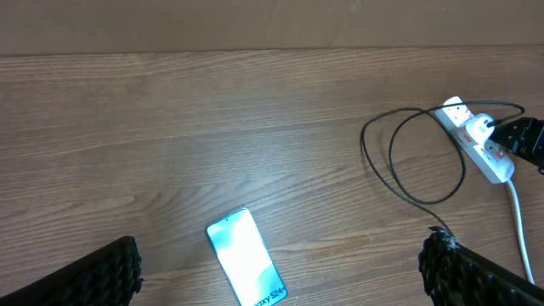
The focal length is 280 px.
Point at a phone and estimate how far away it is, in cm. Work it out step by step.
Position in the image: (236, 241)
Opposite edges: (225, 272), (268, 251)
Span in the image = √((268 − 225)² + (272 − 251)²) = 48 px
Actual span ≈ 7.5 cm
Distance from the camera = focal length × actual span / span in the image = 280 × 7.5 / 48 = 43.8 cm
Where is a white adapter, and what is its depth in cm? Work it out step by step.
Position in the image: (469, 130)
Opposite edges: (454, 106), (512, 174)
Span in the image = √((512 − 454)² + (174 − 106)²) = 89 px
Actual span ≈ 18.8 cm
Distance from the camera = focal length × actual span / span in the image = 280 × 18.8 / 89 = 59.1 cm
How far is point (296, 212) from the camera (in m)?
0.49
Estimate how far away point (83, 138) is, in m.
0.44
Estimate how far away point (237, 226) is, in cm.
45.2
